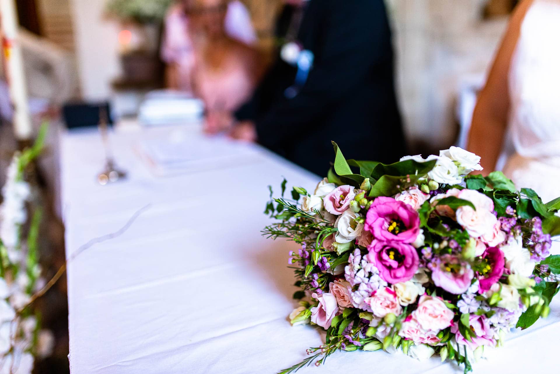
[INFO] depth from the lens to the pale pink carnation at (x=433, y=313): 0.708 meters.
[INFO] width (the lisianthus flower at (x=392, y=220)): 0.061 meters.
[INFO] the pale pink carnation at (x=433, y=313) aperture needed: 0.040 meters.
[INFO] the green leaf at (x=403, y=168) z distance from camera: 0.757 meters.
